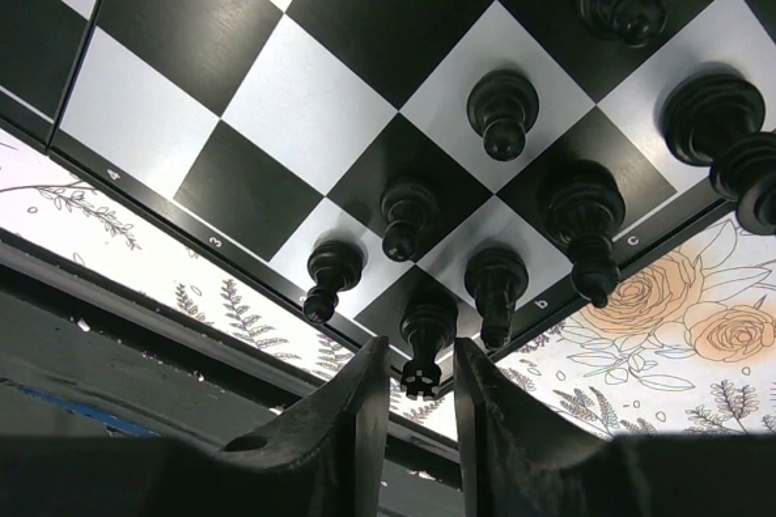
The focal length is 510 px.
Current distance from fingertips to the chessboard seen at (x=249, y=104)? 7.9 cm
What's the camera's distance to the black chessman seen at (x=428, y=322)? 15.1 cm
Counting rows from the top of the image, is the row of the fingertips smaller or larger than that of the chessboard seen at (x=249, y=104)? larger
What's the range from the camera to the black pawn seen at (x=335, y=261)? 14.3 cm
